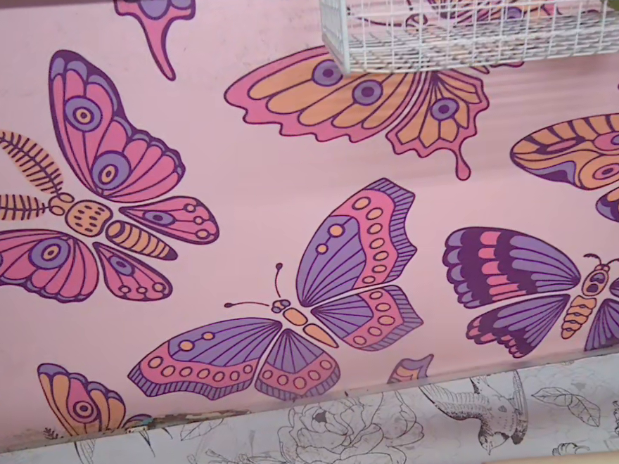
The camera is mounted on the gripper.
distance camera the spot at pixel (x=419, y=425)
Roughly 44.1 cm.
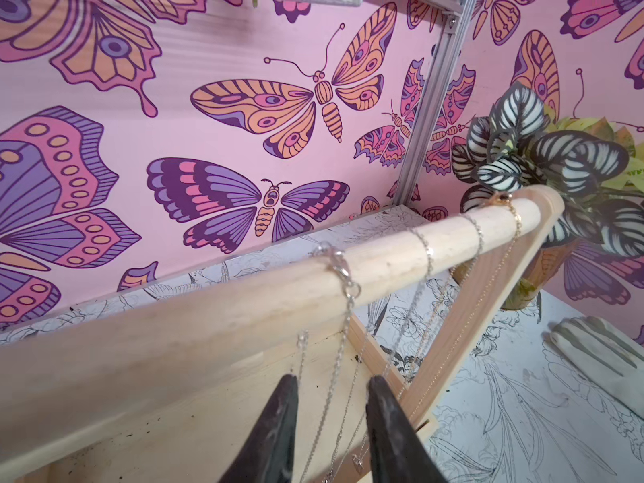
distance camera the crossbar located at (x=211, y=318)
Roughly 5.8 cm.
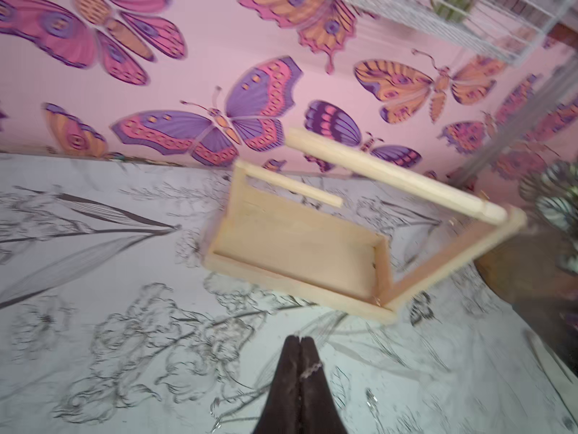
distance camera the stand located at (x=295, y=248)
Roughly 43.2 cm.
